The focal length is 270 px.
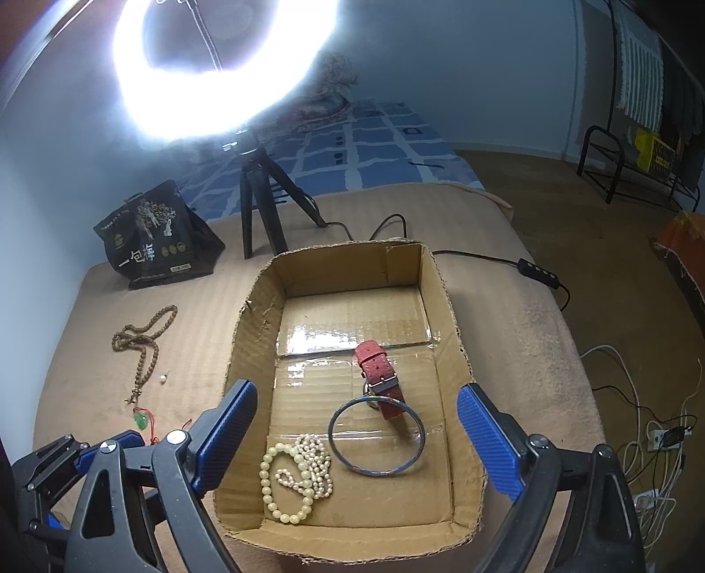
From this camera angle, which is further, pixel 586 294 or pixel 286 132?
pixel 286 132

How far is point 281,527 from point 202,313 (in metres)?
0.282

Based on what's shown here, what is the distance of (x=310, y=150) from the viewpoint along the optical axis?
695 mm

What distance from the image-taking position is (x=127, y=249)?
1.140 ft

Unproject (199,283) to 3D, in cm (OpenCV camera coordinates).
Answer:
(-24.1, -3.5, 36.9)

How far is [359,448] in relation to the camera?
19.8 cm

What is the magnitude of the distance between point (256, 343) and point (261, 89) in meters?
0.243

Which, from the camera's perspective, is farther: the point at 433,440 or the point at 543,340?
the point at 543,340

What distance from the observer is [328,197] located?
1.495 ft

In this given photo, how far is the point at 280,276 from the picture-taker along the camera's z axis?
28.4cm

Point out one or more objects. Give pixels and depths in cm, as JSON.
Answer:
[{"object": "cardboard box", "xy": [258, 318], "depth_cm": 25.1}]

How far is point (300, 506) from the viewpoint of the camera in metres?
0.170

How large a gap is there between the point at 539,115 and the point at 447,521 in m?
1.941

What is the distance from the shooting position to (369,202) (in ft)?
1.398

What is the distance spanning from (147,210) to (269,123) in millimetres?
742

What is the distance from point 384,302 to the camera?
0.287 meters

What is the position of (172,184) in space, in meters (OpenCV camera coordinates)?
(-0.249, -0.167, 0.279)
